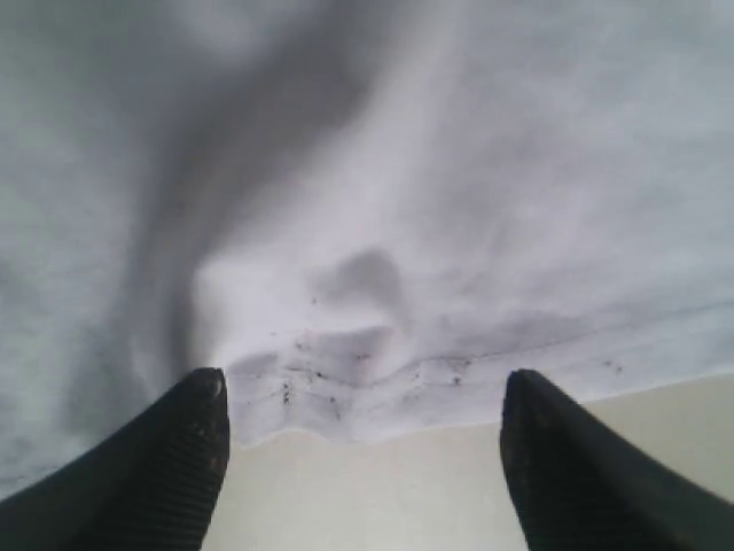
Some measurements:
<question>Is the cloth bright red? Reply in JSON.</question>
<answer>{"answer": "no"}</answer>
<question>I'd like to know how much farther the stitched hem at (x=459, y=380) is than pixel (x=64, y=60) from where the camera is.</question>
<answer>From the camera, the stitched hem at (x=459, y=380) is more distant than pixel (x=64, y=60) by 0.037 metres.</answer>
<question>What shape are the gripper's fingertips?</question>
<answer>The fingertips are rounded at the ends.</answer>
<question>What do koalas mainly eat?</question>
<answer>Eucalyptus leaves</answer>
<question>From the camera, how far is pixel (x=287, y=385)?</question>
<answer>The distance from the camera to pixel (x=287, y=385) is 0.150 metres.</answer>
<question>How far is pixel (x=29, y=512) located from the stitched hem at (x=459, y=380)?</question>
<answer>The 3D distance between pixel (x=29, y=512) and the stitched hem at (x=459, y=380) comes to 0.109 metres.</answer>
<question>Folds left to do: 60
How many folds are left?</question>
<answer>There are 60 folds left to do.</answer>
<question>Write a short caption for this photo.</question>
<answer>A rumpled pale cloth with dark specks along its edge lies on a beige surface between two dark gripper fingers.</answer>
